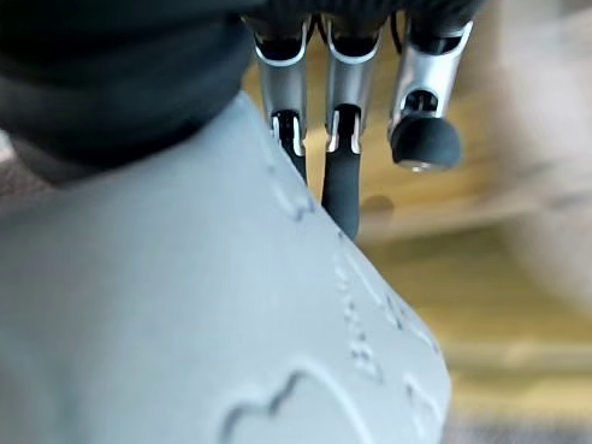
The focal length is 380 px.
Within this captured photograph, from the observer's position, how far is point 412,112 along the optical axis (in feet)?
0.378

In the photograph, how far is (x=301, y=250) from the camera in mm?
69

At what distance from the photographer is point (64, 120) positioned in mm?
48

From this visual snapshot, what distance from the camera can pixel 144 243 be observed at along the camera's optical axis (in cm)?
4.8

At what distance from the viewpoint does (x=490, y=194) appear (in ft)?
0.530

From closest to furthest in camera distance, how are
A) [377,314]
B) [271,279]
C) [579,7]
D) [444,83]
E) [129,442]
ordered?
[129,442] < [271,279] < [377,314] < [444,83] < [579,7]

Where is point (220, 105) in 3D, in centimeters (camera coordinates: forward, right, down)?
(6.1, -1.2, -1.9)

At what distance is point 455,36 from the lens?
96 mm

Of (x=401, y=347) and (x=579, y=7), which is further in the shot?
(x=579, y=7)

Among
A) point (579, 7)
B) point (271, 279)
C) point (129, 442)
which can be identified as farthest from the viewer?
point (579, 7)

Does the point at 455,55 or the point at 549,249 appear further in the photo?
the point at 549,249

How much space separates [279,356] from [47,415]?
3.4 cm

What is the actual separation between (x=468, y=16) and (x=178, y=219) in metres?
0.075

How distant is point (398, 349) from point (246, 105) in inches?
2.50

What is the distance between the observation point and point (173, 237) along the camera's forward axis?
51 millimetres

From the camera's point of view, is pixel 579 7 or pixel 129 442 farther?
pixel 579 7

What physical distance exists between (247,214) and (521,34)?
0.172 metres

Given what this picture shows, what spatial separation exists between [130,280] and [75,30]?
30 mm

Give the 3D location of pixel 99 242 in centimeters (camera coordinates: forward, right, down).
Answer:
(4.4, -2.4, 0.3)

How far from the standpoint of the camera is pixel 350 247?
88 mm

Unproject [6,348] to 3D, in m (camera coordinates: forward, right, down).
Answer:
(0.037, -0.030, 0.013)

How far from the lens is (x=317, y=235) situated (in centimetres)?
7.5

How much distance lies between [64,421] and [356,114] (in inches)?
5.02
